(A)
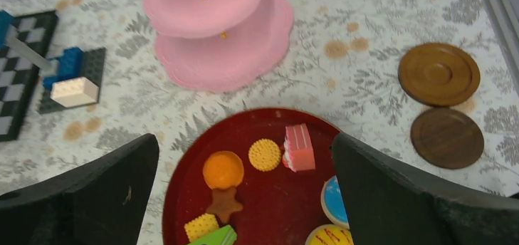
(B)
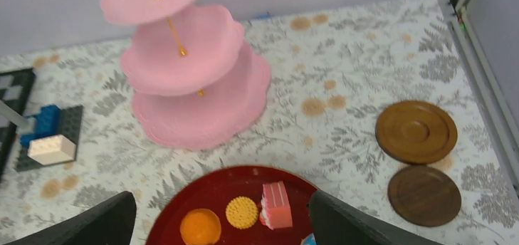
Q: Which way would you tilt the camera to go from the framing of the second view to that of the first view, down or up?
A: Down
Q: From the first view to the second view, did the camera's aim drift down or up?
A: Up
